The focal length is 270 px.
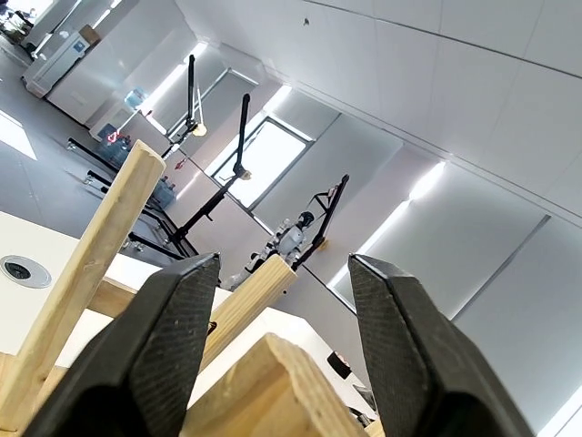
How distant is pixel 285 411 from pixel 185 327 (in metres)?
0.033

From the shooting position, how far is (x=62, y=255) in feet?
1.417

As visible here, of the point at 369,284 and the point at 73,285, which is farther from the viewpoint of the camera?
the point at 73,285

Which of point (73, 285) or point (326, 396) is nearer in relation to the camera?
point (326, 396)

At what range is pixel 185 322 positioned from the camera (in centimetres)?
7.3

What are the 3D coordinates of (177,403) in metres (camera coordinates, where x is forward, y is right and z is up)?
(0.071, -0.029, -0.042)

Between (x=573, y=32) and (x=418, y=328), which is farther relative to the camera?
(x=573, y=32)

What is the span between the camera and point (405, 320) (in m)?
0.060

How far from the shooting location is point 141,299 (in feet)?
0.210

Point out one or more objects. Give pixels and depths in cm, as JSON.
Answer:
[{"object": "leg", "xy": [272, 391], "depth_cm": 6.2}]

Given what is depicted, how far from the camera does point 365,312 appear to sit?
85mm

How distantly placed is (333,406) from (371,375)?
0.014 m

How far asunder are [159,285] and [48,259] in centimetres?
46.4

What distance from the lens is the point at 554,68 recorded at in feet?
4.839

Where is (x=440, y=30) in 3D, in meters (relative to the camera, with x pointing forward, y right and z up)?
(1.779, 0.966, 1.341)

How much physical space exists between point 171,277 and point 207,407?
3.6 centimetres

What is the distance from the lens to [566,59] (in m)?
1.390

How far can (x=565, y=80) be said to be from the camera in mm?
1476
